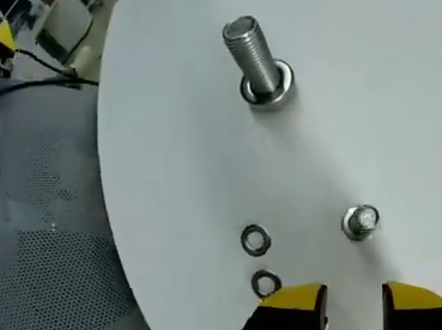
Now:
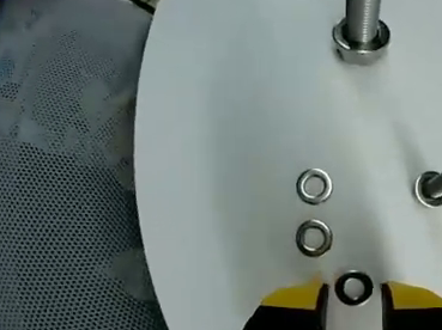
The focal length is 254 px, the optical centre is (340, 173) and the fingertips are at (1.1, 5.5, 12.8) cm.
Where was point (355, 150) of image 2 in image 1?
[283, 198]
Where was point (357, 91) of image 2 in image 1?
[275, 139]
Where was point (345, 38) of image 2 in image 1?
[252, 91]
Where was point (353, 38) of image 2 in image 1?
[259, 90]
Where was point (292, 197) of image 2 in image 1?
[239, 252]
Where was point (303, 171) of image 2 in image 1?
[244, 228]
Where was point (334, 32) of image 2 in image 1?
[243, 87]
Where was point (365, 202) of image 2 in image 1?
[303, 244]
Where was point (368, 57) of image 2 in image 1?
[278, 104]
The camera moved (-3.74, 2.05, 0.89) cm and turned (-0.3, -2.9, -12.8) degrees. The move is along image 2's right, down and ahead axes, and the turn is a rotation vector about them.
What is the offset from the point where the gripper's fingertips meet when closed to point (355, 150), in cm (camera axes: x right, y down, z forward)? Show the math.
In image 1: (283, 198)
Lens distortion: small
With the camera's turn undone = (283, 198) rotated by (0.3, 2.9, 12.8) degrees = (292, 185)
Disparity in x = 292 − 355 = -63 px
Pixels from centre = 292 − 340 = -48 px
Depth = (focal length × move right − pixels from centre × move ahead) ÷ disparity = (254 × (-3.74) − (-48) × 0.89) ÷ (-63) = (-949.96 − (-42.72)) ÷ (-63) = -907.24 ÷ (-63) = 14.4 cm
Right of the camera = (x − centre x) × depth ÷ focal length = (355 − 340) × 14.4 ÷ 254 = 0.9 cm
Down from the camera = (y − centre y) × depth ÷ focal length = (150 − 173) × 14.4 ÷ 254 = -1.3 cm
From the fingertips = (right, down, depth) − fingertips = (0.9, -1.3, 14.4) − (1.1, 5.5, 12.8) = (-0.2, -6.8, 1.6) cm
Between the fingers? no
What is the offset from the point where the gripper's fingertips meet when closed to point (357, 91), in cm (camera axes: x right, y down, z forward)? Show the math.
In image 1: (275, 139)
Lens distortion: small
With the camera's turn undone = (275, 139) rotated by (0.3, 2.9, 12.8) degrees = (298, 126)
Disparity in x = 298 − 357 = -59 px
Pixels from centre = 298 − 340 = -42 px
Depth = (focal length × move right − pixels from centre × move ahead) ÷ disparity = (254 × (-3.74) − (-42) × 0.89) ÷ (-59) = (-949.96 − (-37.38)) ÷ (-59) = -912.58 ÷ (-59) = 15.5 cm
Right of the camera ≈ 1.1 cm
Down from the camera ≈ -5.3 cm
From the fingertips = (right, down, depth) − fingertips = (1.1, -5.3, 15.5) − (1.1, 5.5, 12.8) = (0.0, -10.8, 2.7) cm
Between the fingers? no
